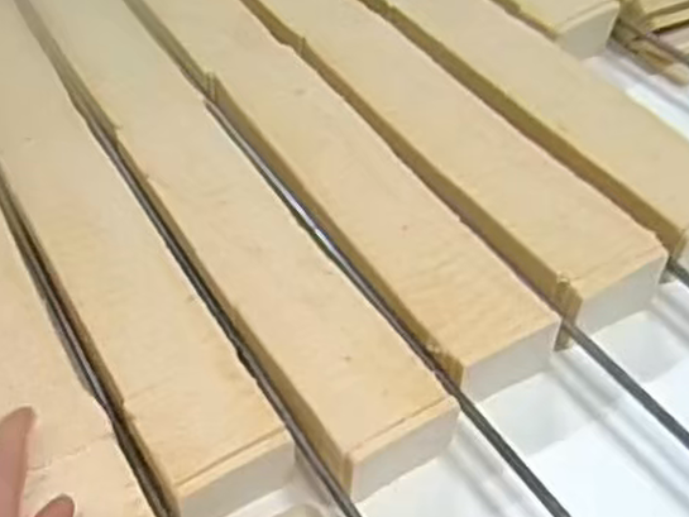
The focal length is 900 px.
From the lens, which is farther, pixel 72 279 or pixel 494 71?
pixel 494 71

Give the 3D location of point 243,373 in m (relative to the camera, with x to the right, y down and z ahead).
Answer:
(-0.062, 0.070, 0.542)

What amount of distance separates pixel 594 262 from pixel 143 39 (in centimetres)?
42.4

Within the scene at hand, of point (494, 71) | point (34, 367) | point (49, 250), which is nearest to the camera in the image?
point (34, 367)

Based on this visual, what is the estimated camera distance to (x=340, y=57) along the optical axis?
0.78 meters

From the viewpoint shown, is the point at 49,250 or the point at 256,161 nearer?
the point at 49,250

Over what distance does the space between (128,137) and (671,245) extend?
0.40 meters

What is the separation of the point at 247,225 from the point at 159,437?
176 millimetres

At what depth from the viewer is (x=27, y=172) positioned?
66.3 cm

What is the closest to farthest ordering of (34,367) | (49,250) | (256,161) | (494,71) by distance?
(34,367), (49,250), (256,161), (494,71)

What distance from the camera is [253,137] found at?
696mm

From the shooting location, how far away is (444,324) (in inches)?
22.68

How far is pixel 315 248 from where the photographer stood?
615mm

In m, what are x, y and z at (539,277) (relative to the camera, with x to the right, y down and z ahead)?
(0.127, 0.013, 0.615)

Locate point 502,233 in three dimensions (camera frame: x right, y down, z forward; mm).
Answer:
(106, -17, 633)

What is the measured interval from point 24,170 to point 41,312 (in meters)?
0.15

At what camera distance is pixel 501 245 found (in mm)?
630

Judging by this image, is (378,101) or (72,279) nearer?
(72,279)

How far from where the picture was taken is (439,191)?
65.8cm

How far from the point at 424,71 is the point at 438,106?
0.05 metres

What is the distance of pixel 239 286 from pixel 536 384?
8.10 inches

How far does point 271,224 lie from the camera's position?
62.9 centimetres

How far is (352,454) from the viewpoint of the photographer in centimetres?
50.7
